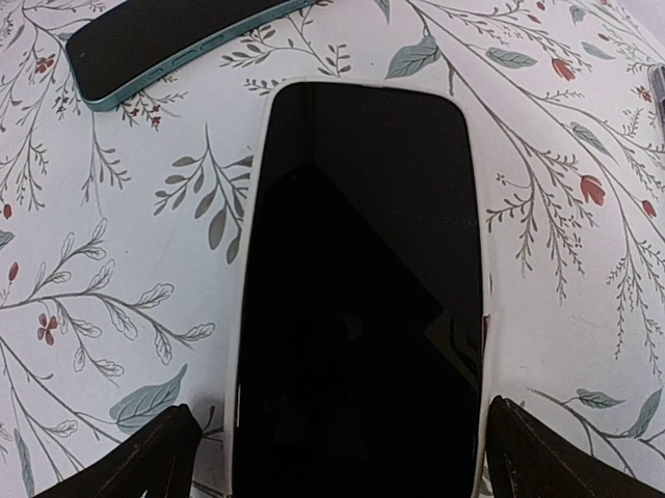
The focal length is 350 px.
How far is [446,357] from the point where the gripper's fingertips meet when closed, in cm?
3.7

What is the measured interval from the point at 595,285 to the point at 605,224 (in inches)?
1.14

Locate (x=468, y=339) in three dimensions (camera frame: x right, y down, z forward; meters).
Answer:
(0.039, 0.027, 0.095)

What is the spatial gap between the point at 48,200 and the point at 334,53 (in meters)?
0.138

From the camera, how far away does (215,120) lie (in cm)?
12.6

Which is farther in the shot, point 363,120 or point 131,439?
point 363,120

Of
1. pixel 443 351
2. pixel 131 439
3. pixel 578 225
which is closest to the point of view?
pixel 131 439

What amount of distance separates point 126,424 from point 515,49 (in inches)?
9.30

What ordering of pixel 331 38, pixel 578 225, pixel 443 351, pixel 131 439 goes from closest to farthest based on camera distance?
1. pixel 131 439
2. pixel 443 351
3. pixel 578 225
4. pixel 331 38

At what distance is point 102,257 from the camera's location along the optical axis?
0.358 feet

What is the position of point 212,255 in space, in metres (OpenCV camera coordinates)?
(-0.040, 0.003, 0.111)

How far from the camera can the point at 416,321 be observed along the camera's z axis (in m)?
0.096

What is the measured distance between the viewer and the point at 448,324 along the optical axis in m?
0.096

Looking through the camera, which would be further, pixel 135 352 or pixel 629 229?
pixel 629 229

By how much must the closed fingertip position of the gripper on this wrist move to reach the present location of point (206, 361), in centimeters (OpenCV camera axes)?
(-4.1, -1.7, 0.8)

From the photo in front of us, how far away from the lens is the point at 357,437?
0.283ft

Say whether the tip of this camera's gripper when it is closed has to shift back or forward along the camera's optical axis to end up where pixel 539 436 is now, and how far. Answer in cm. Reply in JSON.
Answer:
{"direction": "back", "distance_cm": 2.6}

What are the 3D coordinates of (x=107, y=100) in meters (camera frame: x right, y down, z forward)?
(-0.095, -0.062, 0.119)

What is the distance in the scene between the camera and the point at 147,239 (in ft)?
0.367

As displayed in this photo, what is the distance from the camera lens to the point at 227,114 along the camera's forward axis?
0.417 ft

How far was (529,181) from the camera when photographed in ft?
0.408

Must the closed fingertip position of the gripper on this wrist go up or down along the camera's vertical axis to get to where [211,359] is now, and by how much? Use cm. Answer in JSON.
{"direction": "up", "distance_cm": 1.7}

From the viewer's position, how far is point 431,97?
11.8 cm

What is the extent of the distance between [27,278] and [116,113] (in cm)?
7.9

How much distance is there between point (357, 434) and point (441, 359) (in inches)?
1.22

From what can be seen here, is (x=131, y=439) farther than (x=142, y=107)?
No

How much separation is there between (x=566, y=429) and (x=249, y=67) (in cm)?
19.0
